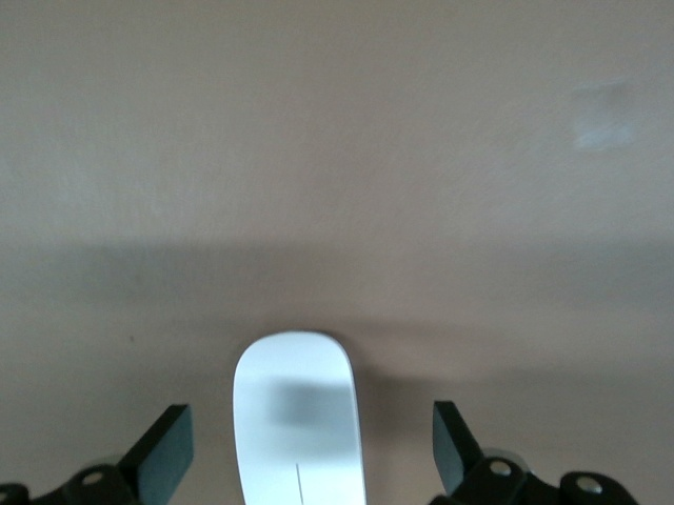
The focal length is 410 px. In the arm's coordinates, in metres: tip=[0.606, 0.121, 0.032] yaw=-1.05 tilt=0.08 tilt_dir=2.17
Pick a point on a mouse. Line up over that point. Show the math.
Mouse: at (293, 397)
Going straight down, the gripper lands at: (323, 383)
Offset right in the image: about -0.014 m
Offset up in the image: about -0.007 m
Image right, in the arm's axes = (cos(yaw), sin(yaw)) = (cos(-1.05), sin(-1.05)) = (0.498, -0.867)
Image up, in the arm's axes = (-sin(yaw), cos(yaw)) = (0.867, 0.498)
Move = offset right * image right + offset up * image up = -0.014 * (0.498, -0.867) + (-0.007) * (0.867, 0.498) = (-0.013, 0.009) m
Goal = tip + move = (0.606, 0.121) + (-0.013, 0.009) = (0.593, 0.130) m
Length of the move = sqrt((-0.013)^2 + 0.009^2) = 0.016 m
Lined up before the move (within 0.02 m)? 0.016 < 0.02, so yes
